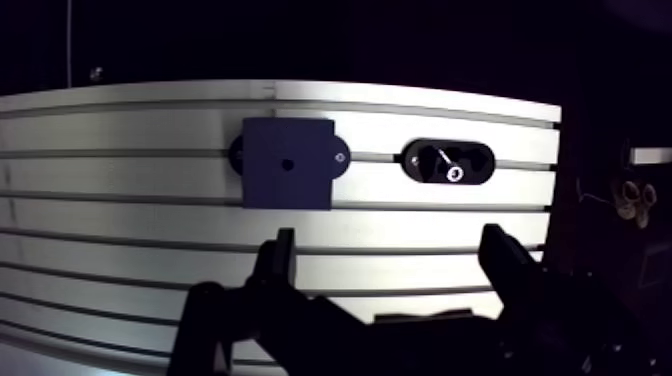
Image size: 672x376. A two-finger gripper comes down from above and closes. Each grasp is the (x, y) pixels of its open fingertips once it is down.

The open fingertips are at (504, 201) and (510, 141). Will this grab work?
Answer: No

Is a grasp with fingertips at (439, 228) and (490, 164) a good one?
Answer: No

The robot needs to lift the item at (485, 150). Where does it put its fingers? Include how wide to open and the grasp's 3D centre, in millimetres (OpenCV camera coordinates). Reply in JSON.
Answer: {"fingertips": [[426, 197], [479, 132]], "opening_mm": 85, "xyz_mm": [131, -27, 366]}

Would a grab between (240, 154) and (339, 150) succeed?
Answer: Yes

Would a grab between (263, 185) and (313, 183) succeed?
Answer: No

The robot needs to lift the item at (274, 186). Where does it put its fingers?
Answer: [[239, 158], [340, 160]]

